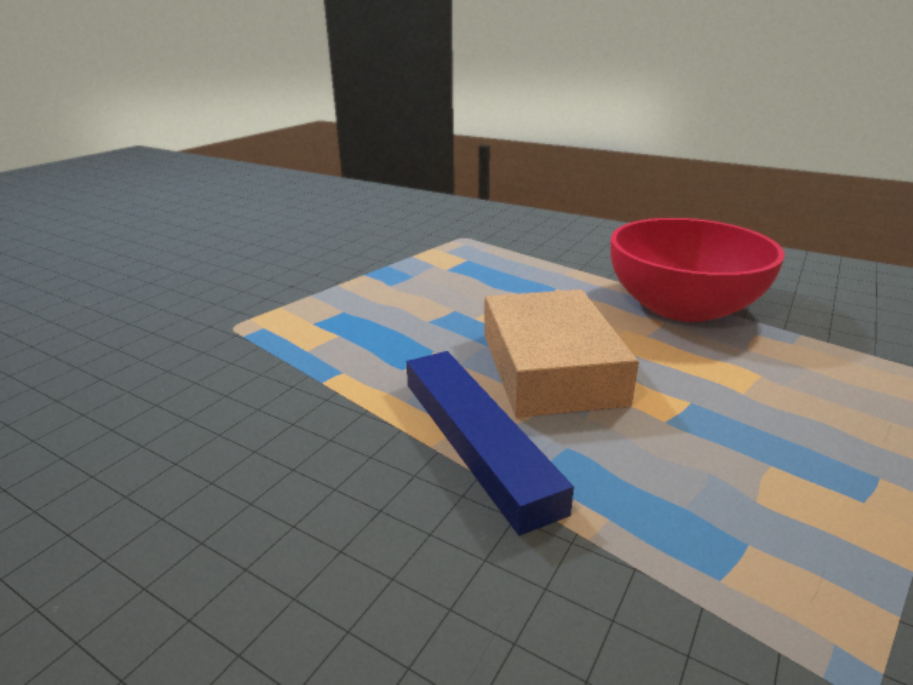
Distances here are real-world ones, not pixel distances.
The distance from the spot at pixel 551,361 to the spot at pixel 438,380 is 8 cm.
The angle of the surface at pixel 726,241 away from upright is 11 degrees.
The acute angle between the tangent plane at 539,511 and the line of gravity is 0 degrees.
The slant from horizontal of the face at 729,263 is 59 degrees.
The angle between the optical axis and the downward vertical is 61 degrees.
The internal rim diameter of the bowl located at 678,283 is 13 cm.
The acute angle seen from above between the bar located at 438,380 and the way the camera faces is 25 degrees.
